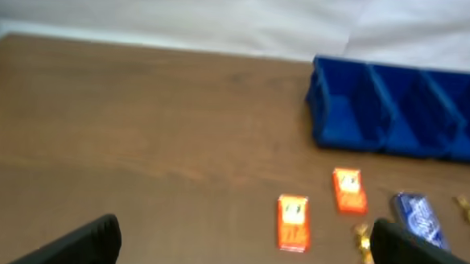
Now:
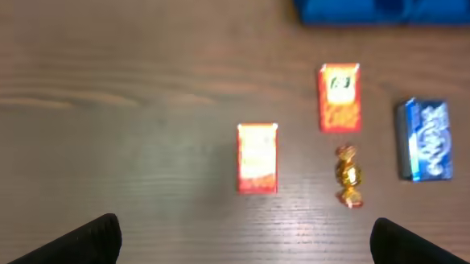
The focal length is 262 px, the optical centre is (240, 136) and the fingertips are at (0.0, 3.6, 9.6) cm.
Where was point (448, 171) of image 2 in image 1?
[444, 245]
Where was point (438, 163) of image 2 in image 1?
[434, 238]
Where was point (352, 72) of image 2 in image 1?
[355, 174]
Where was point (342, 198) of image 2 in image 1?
[361, 263]
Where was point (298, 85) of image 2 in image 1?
[319, 181]
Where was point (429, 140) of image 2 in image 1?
[420, 220]
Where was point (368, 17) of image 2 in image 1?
[359, 143]
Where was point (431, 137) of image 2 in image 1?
[421, 219]
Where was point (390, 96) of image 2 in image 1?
[386, 196]
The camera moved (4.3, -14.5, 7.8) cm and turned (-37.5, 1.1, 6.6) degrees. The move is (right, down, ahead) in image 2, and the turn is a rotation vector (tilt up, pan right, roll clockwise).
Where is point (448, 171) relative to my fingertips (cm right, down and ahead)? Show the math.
In image 1: (444, 245)
Lens distortion: small
Corrected for the turn = (444, 245) rotated by (37.5, -1.1, -6.6) degrees = (433, 43)
Disparity in y = 43 - 171 = -128 px
Pixels from centre = 43 - 136 = -93 px
Depth = (focal length × move down - pixels from centre × move ahead) / disparity = (262 × (-14.5) - (-93) × 7.8) / (-128) = (-3799 - (-725.4)) / (-128) = -3073.6 / (-128) = 24.0 cm
Right of the camera ≈ 19.4 cm
Down from the camera ≈ 3.3 cm
From the fingertips = (right, down, depth) - fingertips = (19.4, 3.3, 24.0) - (0.0, 3.6, 9.6) = (19.4, -0.3, 14.4) cm
Would closing now pinch that exact spot? no
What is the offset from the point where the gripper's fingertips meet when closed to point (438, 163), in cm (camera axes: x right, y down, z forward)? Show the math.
In image 1: (434, 238)
Lens distortion: small
Corrected for the turn = (434, 238) rotated by (37.5, -1.1, -6.6) degrees = (426, 37)
Disparity in y = 37 - 163 = -126 px
Pixels from centre = 37 - 136 = -99 px
Depth = (focal length × move down - pixels from centre × move ahead) / disparity = (262 × (-14.5) - (-99) × 7.8) / (-126) = (-3799 - (-772.2)) / (-126) = -3026.8 / (-126) = 24.0 cm
Right of the camera ≈ 18.4 cm
Down from the camera ≈ 2.5 cm
From the fingertips = (right, down, depth) - fingertips = (18.4, 2.5, 24.0) - (0.0, 3.6, 9.6) = (18.4, -1.1, 14.4) cm
Would closing now pinch that exact spot? no
